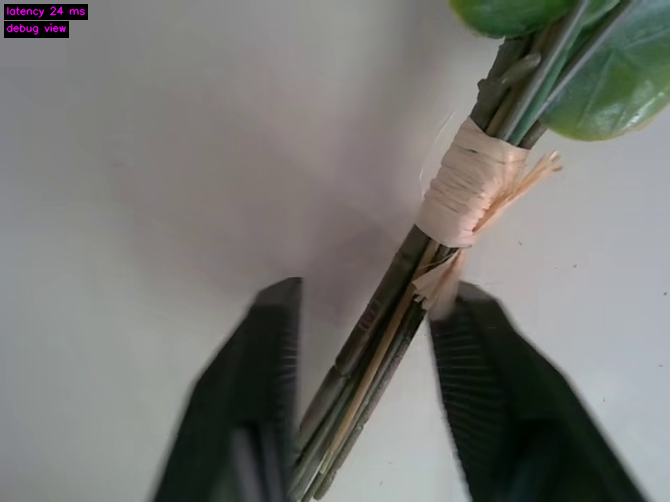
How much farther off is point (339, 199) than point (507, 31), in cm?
approximately 3.7 cm
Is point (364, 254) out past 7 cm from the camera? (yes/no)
yes
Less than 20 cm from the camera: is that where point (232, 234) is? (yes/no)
yes
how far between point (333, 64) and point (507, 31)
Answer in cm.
approximately 4.0 cm
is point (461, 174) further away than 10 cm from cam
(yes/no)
no
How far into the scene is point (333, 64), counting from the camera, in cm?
approximately 9.5 cm
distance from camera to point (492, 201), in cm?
approximately 7.9 cm
